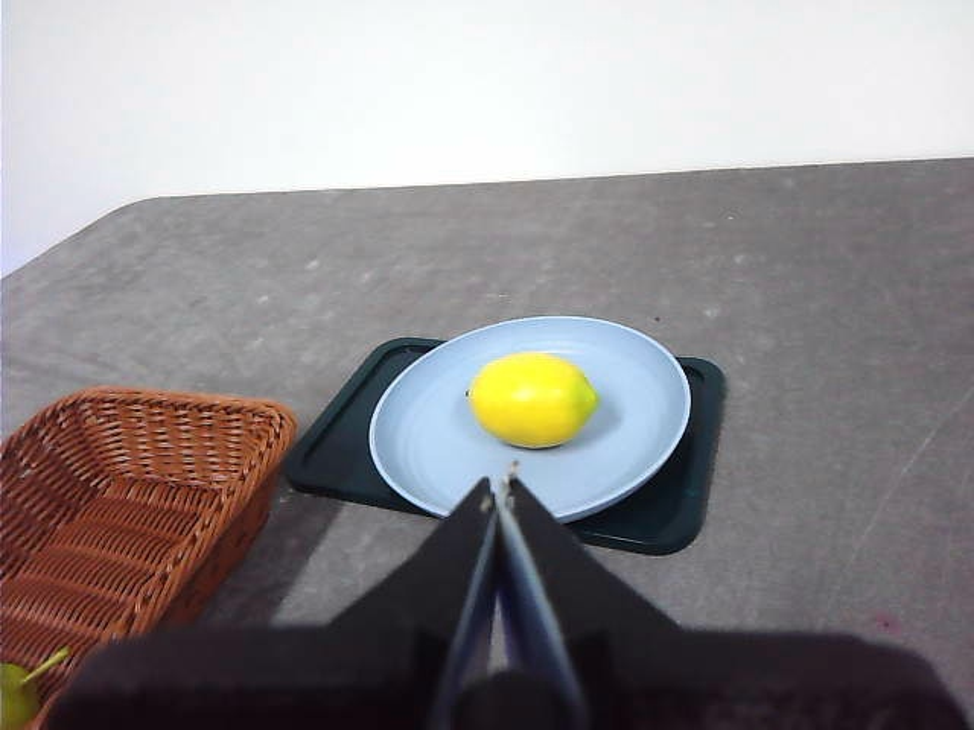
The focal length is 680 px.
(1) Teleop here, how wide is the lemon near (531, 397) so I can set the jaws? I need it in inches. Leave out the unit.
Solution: 2.6
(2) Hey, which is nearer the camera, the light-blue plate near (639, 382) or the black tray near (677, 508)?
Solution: black tray
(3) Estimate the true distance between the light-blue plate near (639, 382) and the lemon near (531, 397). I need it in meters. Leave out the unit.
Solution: 0.092
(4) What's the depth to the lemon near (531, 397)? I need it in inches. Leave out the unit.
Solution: 15.1
